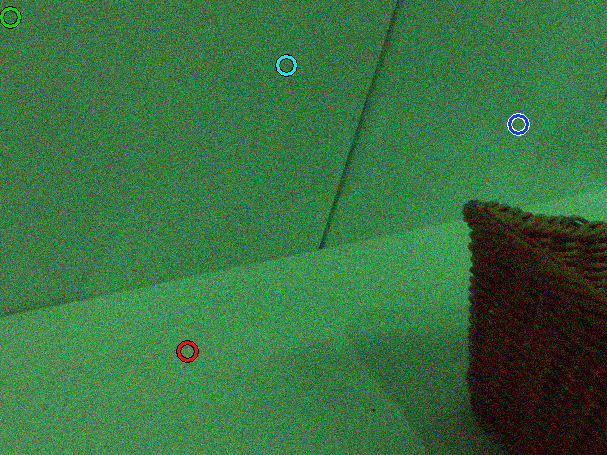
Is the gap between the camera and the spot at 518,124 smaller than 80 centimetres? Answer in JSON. {"value": true}
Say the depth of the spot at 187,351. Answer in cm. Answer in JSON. {"value_cm": 28.6}
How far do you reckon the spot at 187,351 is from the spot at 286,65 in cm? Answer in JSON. {"value_cm": 15.3}
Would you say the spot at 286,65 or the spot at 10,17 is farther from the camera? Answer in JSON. {"value": "spot at 286,65"}
